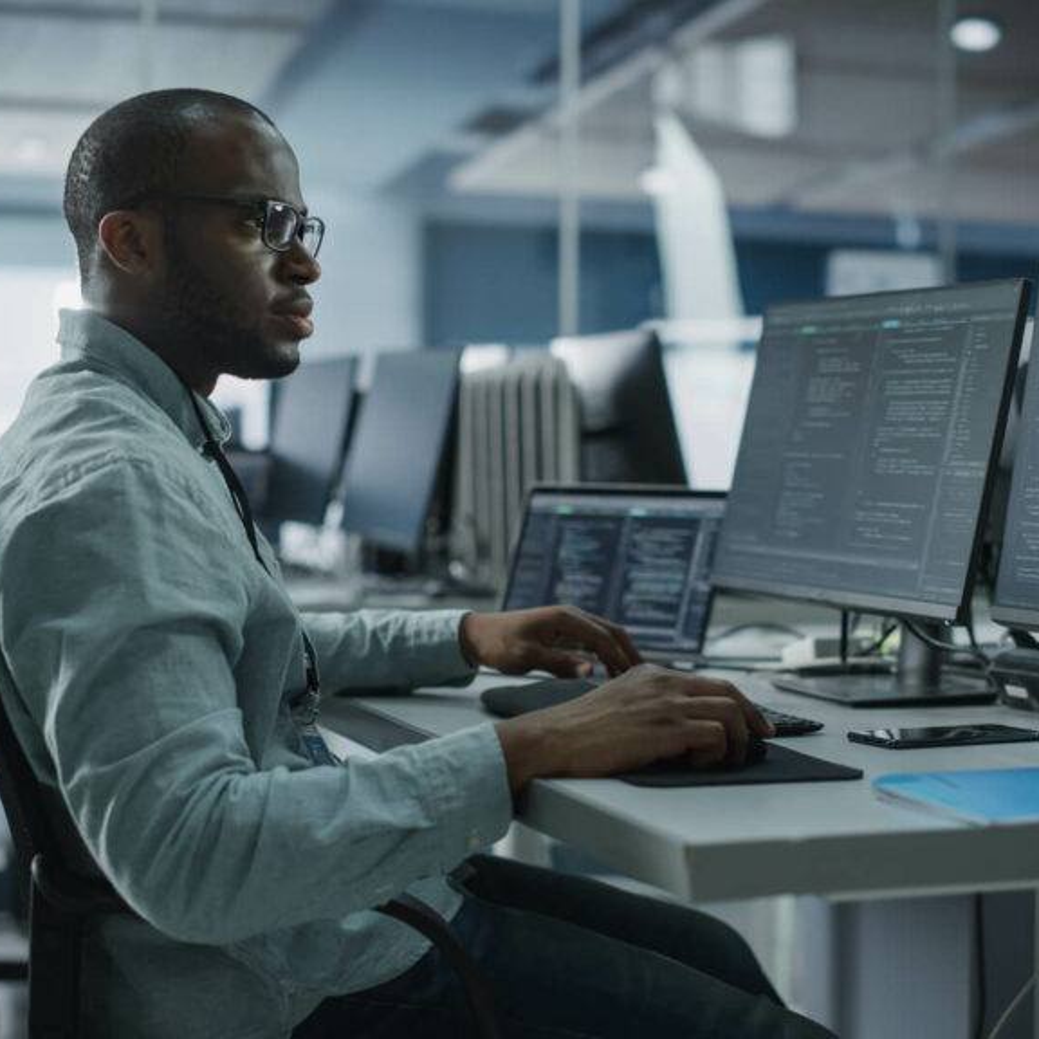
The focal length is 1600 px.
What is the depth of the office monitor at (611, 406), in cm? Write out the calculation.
Edge pixels: (604, 333), (633, 483)
Real size ≈ 28.4 cm
Size in the image = √((633 − 604)² + (483 − 333)²) = 153 px
Distance from the camera = focal length × real size / size in the image = 1600 × 28.4 / 153 = 297.0 cm
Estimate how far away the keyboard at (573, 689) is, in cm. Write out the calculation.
Edge pixels: (481, 700), (822, 723)
Real size ≈ 37.0 cm
Size in the image = √((822 − 481)² + (723 − 700)²) = 342 px
Distance from the camera = focal length × real size / size in the image = 1600 × 37.0 / 342 = 173.1 cm
